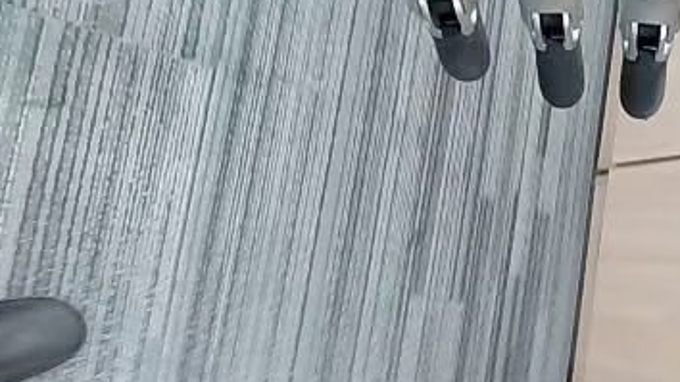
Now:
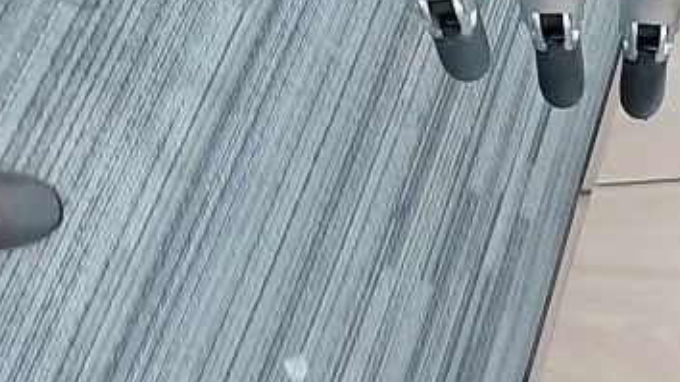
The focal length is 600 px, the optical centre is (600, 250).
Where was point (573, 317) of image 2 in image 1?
[608, 309]
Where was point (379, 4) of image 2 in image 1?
[353, 24]
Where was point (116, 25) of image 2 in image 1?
[88, 117]
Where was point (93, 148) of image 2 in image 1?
[97, 250]
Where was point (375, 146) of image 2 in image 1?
[379, 177]
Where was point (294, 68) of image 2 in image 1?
[280, 115]
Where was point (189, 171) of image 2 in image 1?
[198, 249]
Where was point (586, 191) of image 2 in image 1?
[603, 170]
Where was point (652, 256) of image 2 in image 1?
out of view
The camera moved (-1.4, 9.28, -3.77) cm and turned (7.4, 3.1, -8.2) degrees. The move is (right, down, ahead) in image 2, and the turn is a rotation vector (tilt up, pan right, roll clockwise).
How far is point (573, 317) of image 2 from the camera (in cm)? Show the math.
Same point in image 1: (608, 309)
Lens distortion: small
Corrected for the turn = (608, 309) rotated by (-7.4, -3.1, 8.2) degrees = (561, 387)
Shift in y = 387 - 317 = 70 px
Pixels from centre = 387 - 250 = 137 px
Depth = (focal length * move down - pixels from centre * move ahead) / shift = (600 * 9.28 - 137 * (-3.77)) / 70 = (5568 - (-516.49)) / 70 = 6084.49 / 70 = 86.9 cm
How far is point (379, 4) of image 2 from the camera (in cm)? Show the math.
Same point in image 1: (353, 24)
Lens distortion: small
Corrected for the turn = (353, 24) rotated by (-7.4, -3.1, 8.2) degrees = (355, 71)
Shift in y = 71 - 4 = 67 px
Pixels from centre = 71 - 250 = -179 px
Depth = (focal length * move down - pixels from centre * move ahead) / shift = (600 * 9.28 - (-179) * (-3.77)) / 67 = (5568 - 674.83) / 67 = 4893.17 / 67 = 73.0 cm
